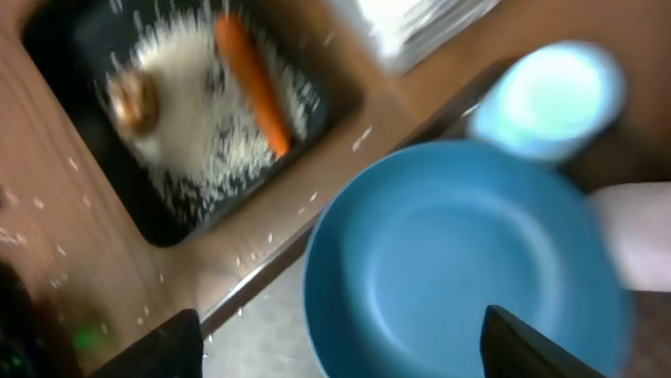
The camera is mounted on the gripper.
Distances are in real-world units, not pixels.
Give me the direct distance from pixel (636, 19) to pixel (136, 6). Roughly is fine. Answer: 17 inches
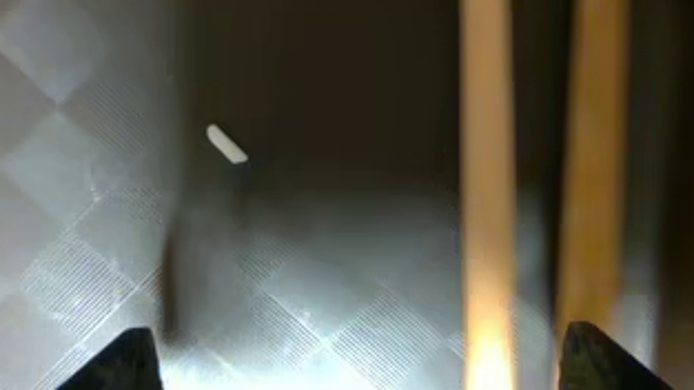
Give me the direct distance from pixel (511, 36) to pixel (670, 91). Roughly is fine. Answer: 1 inch
